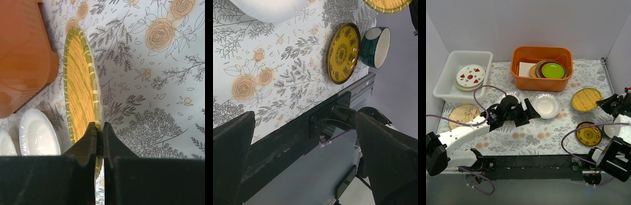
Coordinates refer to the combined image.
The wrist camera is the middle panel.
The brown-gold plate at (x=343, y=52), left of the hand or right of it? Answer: right
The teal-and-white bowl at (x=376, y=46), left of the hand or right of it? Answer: right
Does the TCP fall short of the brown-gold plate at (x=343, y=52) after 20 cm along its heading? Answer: yes
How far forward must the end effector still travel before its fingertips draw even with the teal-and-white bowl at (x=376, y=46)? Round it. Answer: 32 cm
